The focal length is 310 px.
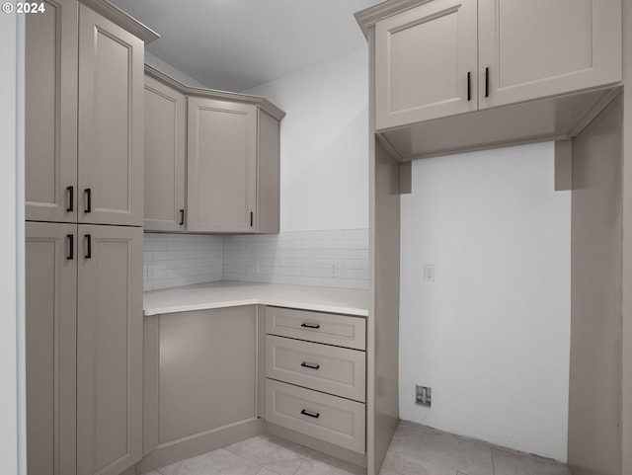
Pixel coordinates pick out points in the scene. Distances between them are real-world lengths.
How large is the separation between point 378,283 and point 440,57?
3.70ft

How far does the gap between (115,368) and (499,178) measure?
92.8 inches

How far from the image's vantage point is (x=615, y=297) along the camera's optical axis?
118 cm

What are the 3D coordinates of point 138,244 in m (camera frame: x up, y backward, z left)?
(-0.04, -1.63, 0.94)

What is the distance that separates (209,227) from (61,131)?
109 cm

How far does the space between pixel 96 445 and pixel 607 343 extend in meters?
2.28

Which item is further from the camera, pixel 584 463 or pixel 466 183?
pixel 466 183

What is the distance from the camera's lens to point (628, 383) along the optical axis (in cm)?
110

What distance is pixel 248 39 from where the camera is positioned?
2.21 m

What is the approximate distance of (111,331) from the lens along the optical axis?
149 cm

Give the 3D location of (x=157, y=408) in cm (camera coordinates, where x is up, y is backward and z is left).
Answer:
(-94, -170, 87)

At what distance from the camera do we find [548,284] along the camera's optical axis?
1.75 m

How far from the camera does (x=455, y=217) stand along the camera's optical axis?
201 centimetres

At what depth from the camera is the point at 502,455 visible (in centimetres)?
179

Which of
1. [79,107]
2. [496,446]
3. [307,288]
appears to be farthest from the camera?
[307,288]

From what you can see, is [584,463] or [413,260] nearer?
[584,463]

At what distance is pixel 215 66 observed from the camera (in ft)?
8.39

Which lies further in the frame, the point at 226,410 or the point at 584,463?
the point at 226,410

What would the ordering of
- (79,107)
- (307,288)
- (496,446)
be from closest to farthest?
(79,107), (496,446), (307,288)

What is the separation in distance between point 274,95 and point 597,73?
89.8 inches

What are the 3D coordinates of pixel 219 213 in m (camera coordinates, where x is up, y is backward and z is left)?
(0.18, -2.32, 0.72)

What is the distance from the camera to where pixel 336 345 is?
5.68 ft

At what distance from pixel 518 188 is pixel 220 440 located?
2.36 meters
